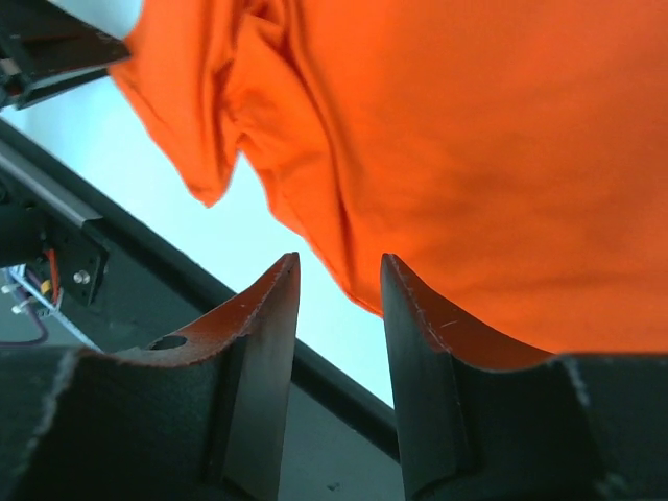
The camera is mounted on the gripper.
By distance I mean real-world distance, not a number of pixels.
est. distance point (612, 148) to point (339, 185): 16.0 cm
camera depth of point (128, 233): 38.0 cm
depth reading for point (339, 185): 28.3 cm
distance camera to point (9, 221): 40.4 cm
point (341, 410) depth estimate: 30.3 cm
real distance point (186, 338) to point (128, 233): 34.8 cm
